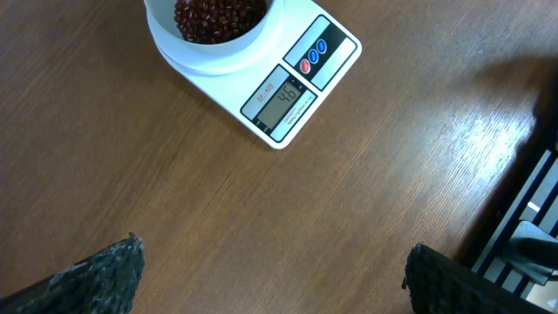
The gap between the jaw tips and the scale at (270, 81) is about 9.3 in.
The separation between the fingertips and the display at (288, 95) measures 9.1 in.
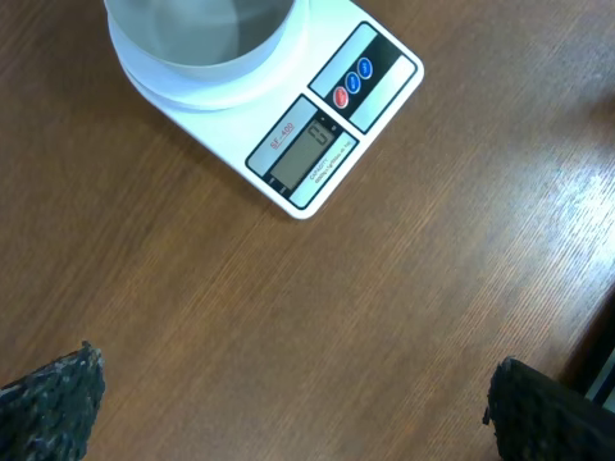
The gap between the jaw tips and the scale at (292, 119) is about 9.3 in.
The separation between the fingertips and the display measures 9.1 in.
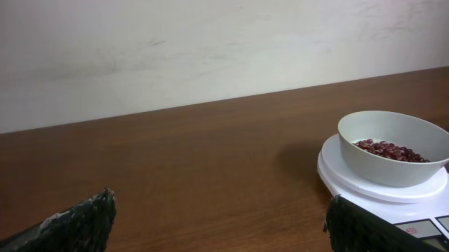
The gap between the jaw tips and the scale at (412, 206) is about 10.7 in.
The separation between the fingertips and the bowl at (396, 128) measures 13.0 in.
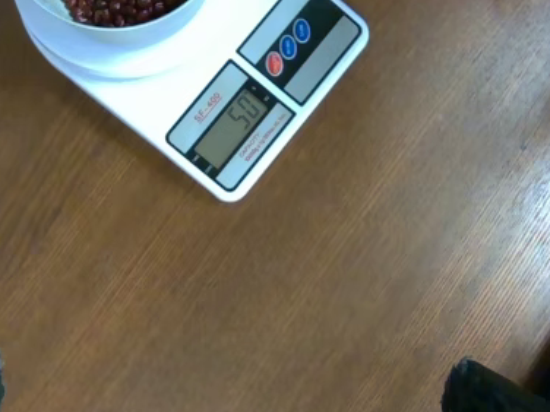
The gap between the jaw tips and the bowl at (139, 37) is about 8.5 in.
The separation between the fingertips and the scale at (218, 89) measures 9.4 in.
